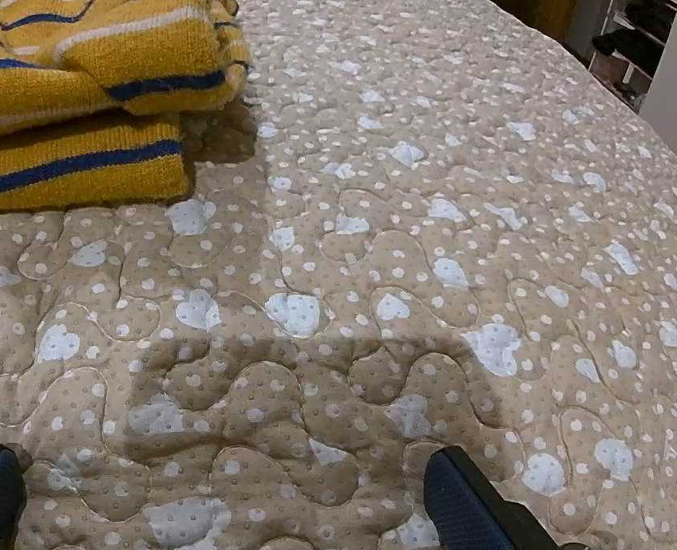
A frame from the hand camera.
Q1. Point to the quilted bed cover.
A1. (391,254)

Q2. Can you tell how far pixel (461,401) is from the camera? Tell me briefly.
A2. That's 12.1 cm.

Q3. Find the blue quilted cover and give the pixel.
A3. The camera can't see the blue quilted cover from here.

